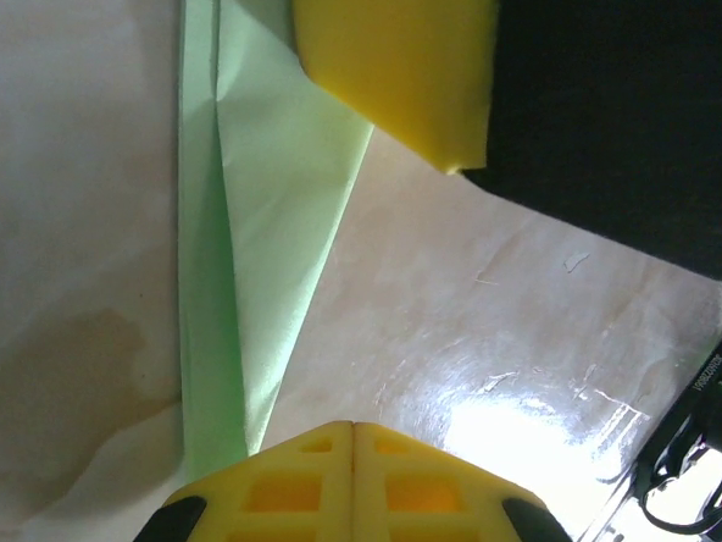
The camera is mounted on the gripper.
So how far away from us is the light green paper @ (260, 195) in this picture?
Depth: 83 millimeters.

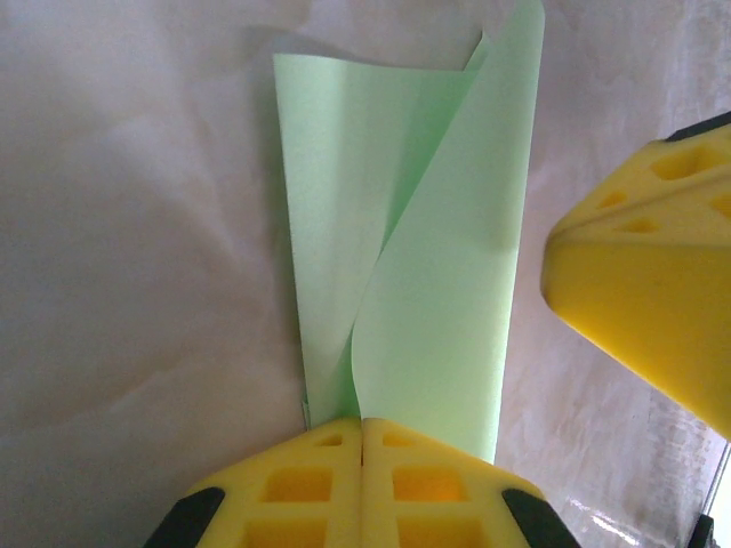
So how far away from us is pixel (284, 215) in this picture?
Depth: 79 millimeters.

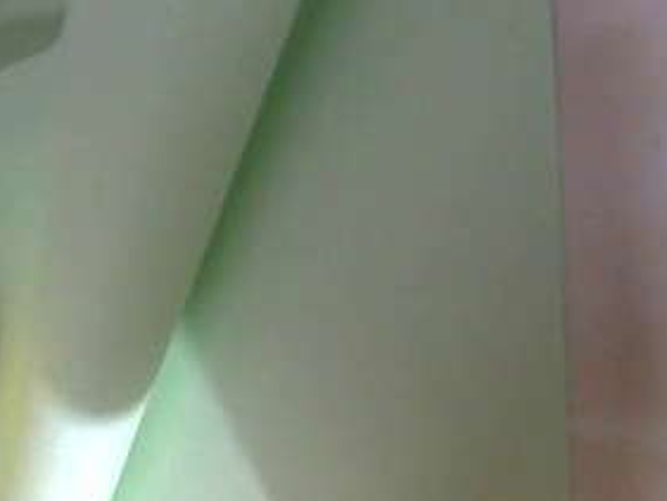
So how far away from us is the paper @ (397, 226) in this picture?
Depth: 73 millimeters.

